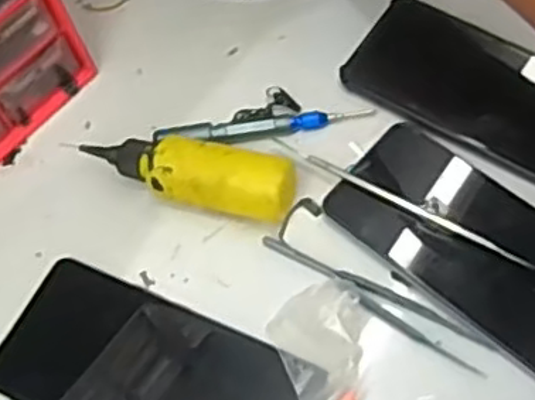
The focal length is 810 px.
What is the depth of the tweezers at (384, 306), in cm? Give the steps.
Opposite edges: (264, 238), (482, 374)
Real size across the line of sight ≈ 13.3 cm
Size in pixels = sqrt((482 - 264)^2 + (374 - 238)^2) = 257 px
Depth = focal length * real size / size in pixels = 810 * 13.3 / 257 = 41.9 cm
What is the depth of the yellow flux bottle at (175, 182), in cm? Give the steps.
Opposite edges: (78, 150), (296, 198)
Real size across the line of sight ≈ 12.3 cm
Size in pixels = sqrt((296 - 78)^2 + (198 - 150)^2) = 223 px
Depth = focal length * real size / size in pixels = 810 * 12.3 / 223 = 44.7 cm
